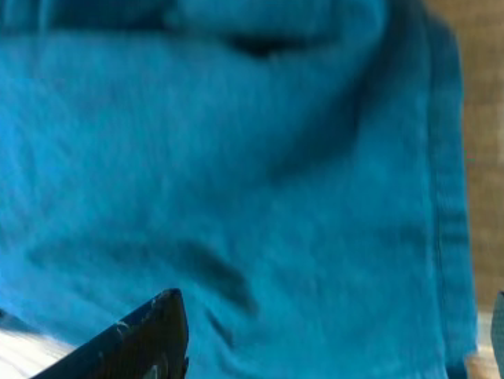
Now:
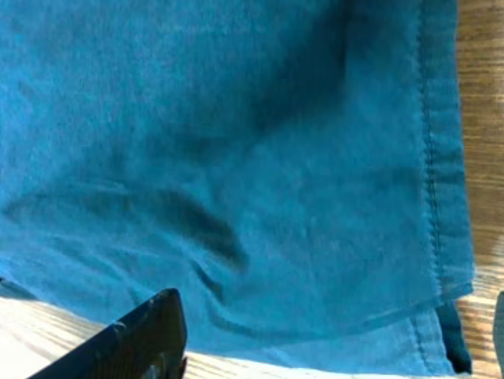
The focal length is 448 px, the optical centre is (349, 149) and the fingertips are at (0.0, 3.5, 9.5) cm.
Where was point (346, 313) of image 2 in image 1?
[351, 365]
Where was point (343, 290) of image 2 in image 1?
[349, 342]
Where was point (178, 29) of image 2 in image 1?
[207, 97]
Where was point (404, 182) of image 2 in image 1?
[411, 240]
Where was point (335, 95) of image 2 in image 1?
[348, 158]
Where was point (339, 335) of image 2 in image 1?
out of view
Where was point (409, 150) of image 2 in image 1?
[417, 210]
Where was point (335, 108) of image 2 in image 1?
[348, 169]
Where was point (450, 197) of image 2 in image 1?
[455, 256]
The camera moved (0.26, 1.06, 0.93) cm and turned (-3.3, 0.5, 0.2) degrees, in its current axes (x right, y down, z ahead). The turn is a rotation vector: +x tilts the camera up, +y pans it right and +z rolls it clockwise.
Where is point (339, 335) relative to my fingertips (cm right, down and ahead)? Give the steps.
Same point in image 1: out of view, so can't triangulate
Depth by eye ≈ 18.6 cm
Right of the camera = (x − centre x) × depth ÷ focal length = (339 − 349) × 18.6 ÷ 448 = -0.4 cm
Down from the camera = (y − centre y) × depth ÷ focal length = (335 − 149) × 18.6 ÷ 448 = 7.7 cm
From the fingertips = (right, down, depth) − fingertips = (-0.4, 7.7, 18.6) − (0.0, 3.5, 9.5) = (-0.4, 4.2, 9.1) cm
Between the fingers? no
